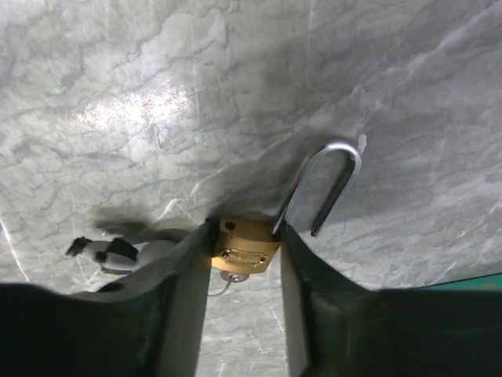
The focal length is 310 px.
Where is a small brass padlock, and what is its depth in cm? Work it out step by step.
Pixel: (246, 247)
Edges: (216, 240), (275, 253)
Apparent size = √((275 - 216)² + (253 - 240)²) = 60 px
Actual size ≈ 2.9 cm
Distance = focal length · actual size / apparent size = 310 · 2.9 / 60 = 15.0 cm
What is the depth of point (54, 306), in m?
0.039
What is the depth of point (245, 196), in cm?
13.7
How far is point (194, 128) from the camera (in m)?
0.116
